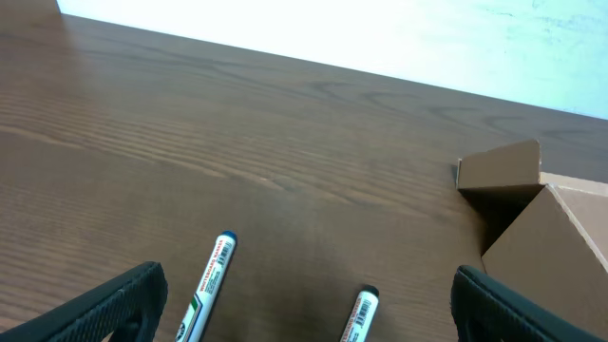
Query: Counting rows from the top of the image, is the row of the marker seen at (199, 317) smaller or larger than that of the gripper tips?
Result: The row number is larger for the marker seen at (199, 317).
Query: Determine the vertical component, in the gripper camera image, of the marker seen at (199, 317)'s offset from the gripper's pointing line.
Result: Target offset 4 inches down.
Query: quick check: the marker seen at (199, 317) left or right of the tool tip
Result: The answer is left.
